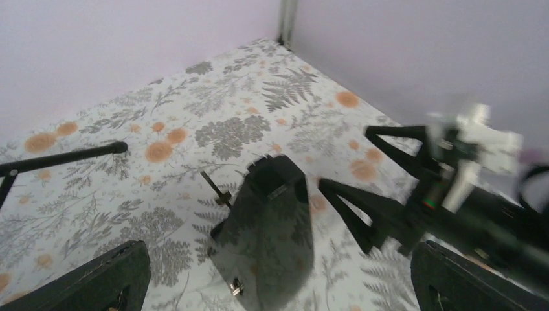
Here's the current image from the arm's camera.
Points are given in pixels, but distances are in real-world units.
straight-line distance point [397, 254] to point [475, 156] - 8.9 inches.
nearest to cam (point [353, 66]|point [461, 40]) - Point [461, 40].
point [475, 156] distance from lens - 7.5 inches.
point-to-point distance point [334, 38]–point [487, 82] - 11.9 inches.
point [334, 38] z distance from camera - 24.1 inches.
closest to lens, point [397, 254] or point [487, 82] - Point [397, 254].
straight-line distance point [461, 40] to point [338, 269] - 15.8 inches.
camera depth of point [338, 269] - 13.9 inches.
